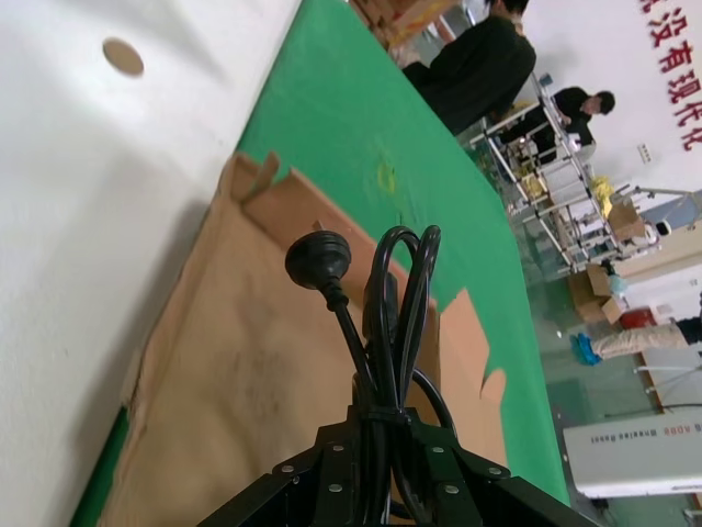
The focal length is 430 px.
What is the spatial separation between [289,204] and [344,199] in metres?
0.14

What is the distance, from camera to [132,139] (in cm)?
25.9

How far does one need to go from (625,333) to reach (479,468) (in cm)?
529.3

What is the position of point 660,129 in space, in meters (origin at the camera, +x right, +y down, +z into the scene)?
(3.561, -1.588, 4.920)

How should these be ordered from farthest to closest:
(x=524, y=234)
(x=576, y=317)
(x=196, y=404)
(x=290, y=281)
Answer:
(x=576, y=317) → (x=524, y=234) → (x=290, y=281) → (x=196, y=404)

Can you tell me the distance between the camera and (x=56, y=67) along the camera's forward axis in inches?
9.38

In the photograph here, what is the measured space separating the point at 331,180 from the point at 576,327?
4.87 metres

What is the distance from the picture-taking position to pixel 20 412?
17.0 centimetres

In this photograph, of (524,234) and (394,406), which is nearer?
(394,406)

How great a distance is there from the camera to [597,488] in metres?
1.96

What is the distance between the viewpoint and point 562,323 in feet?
13.79

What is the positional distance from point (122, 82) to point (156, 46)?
54mm

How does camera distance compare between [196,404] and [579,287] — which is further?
[579,287]

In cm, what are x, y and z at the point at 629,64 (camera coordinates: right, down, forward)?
(298.7, -218.7, 460.3)

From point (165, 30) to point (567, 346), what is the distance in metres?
4.40

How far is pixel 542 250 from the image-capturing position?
469.1 cm

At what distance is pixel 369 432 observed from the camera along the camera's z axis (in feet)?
0.44

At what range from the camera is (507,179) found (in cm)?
448.0

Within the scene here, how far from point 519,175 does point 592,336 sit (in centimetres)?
218.4

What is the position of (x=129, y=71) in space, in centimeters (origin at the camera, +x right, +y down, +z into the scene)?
(-14.5, -12.6, 27.6)

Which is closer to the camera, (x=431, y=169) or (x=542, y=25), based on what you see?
(x=431, y=169)

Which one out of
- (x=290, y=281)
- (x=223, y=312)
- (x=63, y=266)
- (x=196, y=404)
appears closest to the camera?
(x=63, y=266)

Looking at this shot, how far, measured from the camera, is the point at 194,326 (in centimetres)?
23.7
